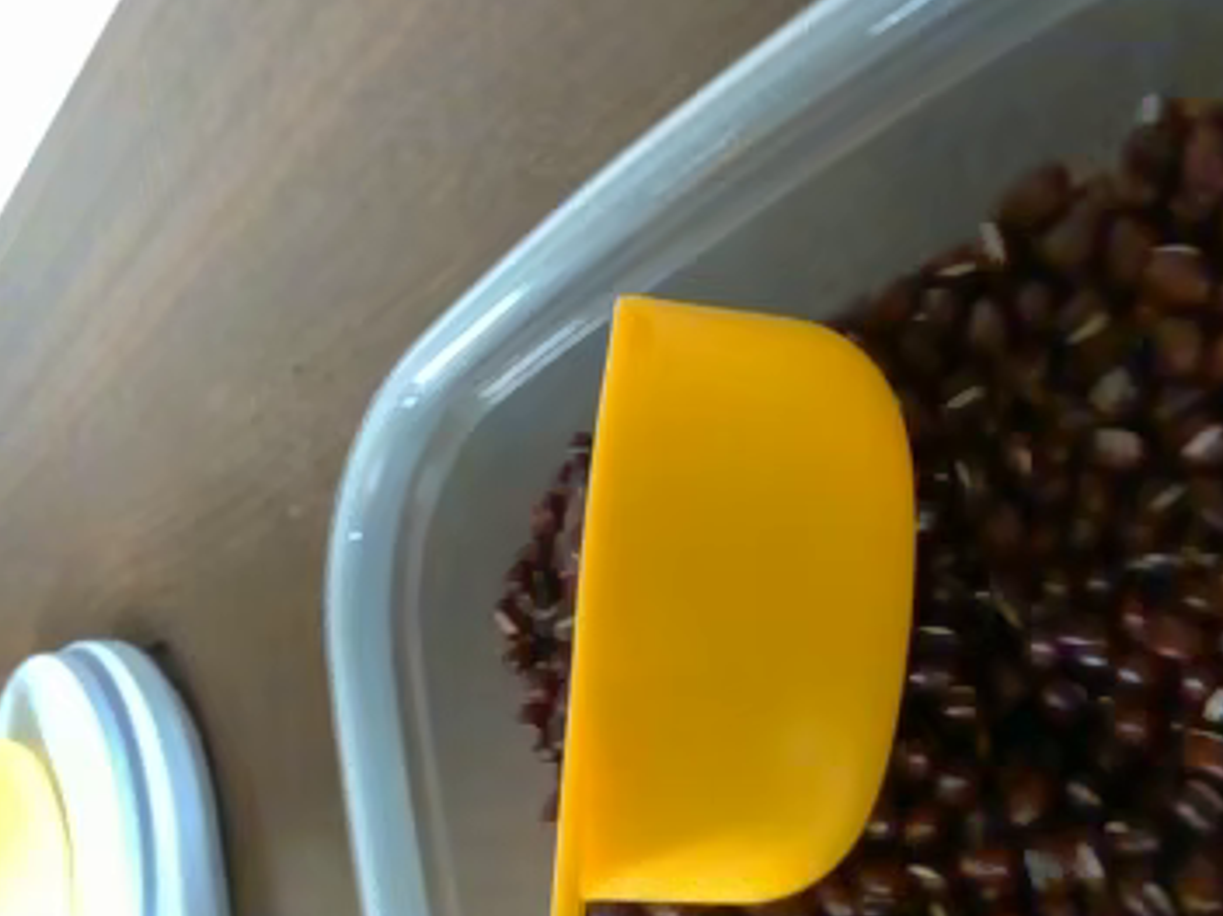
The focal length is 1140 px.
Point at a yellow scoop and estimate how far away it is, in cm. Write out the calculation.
Pixel: (743, 559)
Edge pixels: (718, 899), (767, 320)
Size in pixels = √((767 − 718)² + (899 − 320)²) = 581 px
Real size ≈ 5.5 cm
Distance from the camera = focal length × real size ÷ size in pixels = 1140 × 5.5 ÷ 581 = 10.8 cm
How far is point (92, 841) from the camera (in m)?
0.350
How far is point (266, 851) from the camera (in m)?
0.346
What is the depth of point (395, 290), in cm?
30.1
